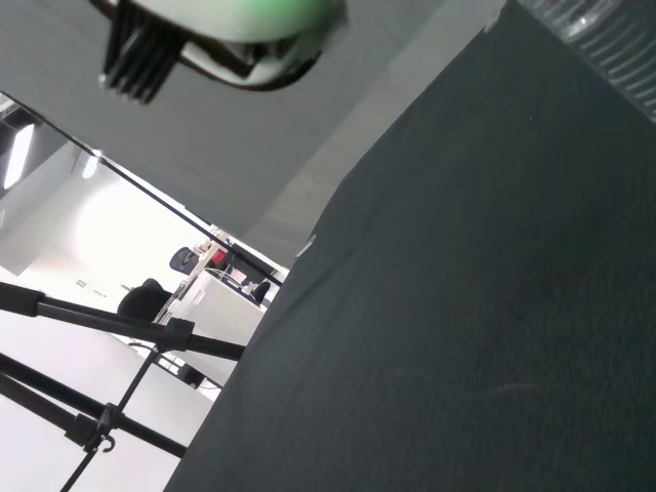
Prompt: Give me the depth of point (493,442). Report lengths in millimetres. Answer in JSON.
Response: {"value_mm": 200}

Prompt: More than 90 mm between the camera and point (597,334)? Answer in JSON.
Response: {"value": true}

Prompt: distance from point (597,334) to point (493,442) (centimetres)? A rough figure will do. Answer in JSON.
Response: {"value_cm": 5}

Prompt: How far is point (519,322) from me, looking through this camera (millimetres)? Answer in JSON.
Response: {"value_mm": 233}

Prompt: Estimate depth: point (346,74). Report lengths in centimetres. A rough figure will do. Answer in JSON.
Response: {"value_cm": 167}

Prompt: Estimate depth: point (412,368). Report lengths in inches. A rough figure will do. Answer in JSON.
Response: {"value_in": 11}

